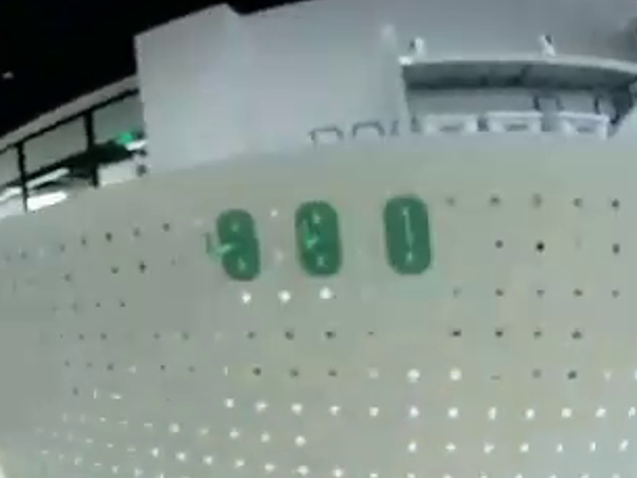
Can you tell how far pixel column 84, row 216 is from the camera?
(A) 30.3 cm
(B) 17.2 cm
(A)
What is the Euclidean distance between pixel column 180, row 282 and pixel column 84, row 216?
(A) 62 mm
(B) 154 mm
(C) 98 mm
(C)
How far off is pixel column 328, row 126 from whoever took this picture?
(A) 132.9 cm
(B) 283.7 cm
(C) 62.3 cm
(B)
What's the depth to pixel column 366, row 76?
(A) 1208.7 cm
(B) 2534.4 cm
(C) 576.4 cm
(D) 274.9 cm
(D)
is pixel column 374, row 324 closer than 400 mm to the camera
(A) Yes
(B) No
(A)
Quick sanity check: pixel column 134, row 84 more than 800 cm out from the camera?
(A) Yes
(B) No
(B)
